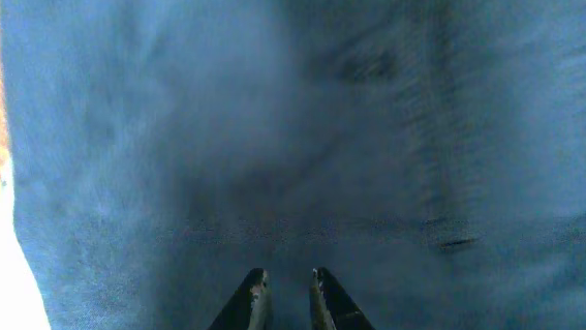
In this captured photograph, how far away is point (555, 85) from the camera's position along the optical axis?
0.158m

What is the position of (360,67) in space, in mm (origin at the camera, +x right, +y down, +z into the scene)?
(33, -48, 165)

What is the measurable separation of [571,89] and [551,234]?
0.226 feet

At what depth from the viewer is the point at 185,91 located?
166 millimetres

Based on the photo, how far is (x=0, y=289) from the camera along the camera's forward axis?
6.28 inches

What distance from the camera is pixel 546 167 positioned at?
0.525 ft

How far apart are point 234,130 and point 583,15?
0.555 feet

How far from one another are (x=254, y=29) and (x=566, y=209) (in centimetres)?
17.1

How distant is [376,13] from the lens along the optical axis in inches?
6.24

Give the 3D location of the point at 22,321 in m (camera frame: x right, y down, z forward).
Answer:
(-0.130, 0.075, 0.158)

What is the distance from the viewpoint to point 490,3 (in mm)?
154

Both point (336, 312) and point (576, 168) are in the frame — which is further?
point (576, 168)

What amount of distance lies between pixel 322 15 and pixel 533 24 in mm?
98

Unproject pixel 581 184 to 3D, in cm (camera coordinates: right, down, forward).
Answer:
(13.7, 0.9, 15.9)

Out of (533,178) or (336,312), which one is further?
(533,178)

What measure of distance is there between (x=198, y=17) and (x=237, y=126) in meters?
0.055

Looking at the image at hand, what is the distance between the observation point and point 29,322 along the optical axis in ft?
0.518

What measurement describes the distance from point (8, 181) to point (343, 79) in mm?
181

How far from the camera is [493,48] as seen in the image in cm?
15.9

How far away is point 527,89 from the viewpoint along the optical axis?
0.160m

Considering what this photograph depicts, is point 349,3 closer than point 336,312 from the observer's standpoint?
No
